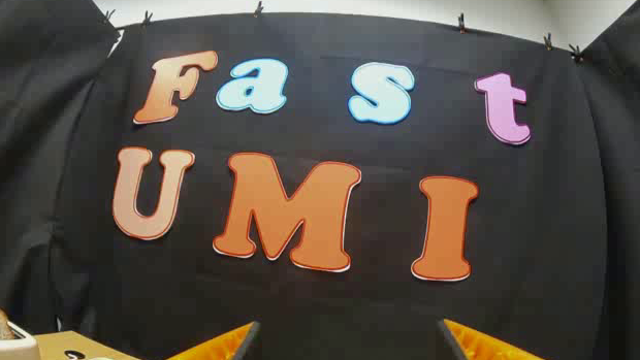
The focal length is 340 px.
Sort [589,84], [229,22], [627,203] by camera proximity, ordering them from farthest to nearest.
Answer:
[229,22] → [589,84] → [627,203]

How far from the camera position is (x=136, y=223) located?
3.086 feet

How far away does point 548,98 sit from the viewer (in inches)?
38.33

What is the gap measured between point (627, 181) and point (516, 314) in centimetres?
59.5

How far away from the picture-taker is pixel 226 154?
988 mm

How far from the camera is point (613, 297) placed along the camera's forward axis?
0.654 metres

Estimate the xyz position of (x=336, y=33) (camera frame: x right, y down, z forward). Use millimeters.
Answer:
(48, -636, 1171)

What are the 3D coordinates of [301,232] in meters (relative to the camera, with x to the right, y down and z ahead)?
(-0.049, 0.157, 0.873)

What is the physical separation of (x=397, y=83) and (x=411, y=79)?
0.049 meters

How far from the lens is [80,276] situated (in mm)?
913

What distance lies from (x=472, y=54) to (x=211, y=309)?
1.318 meters

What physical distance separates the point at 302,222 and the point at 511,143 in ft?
2.290

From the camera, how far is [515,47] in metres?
1.107

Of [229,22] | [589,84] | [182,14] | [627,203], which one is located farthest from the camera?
[182,14]

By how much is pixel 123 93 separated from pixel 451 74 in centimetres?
123.6

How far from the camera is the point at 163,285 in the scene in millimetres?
870

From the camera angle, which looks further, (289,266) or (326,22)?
(326,22)

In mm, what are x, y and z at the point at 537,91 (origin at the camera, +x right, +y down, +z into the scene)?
(778, -380, 1009)

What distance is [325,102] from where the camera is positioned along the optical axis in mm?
1033

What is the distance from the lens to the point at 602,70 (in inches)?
35.49

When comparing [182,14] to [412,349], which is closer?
[412,349]

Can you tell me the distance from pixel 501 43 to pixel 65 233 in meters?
1.855

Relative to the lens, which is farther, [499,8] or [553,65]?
[499,8]
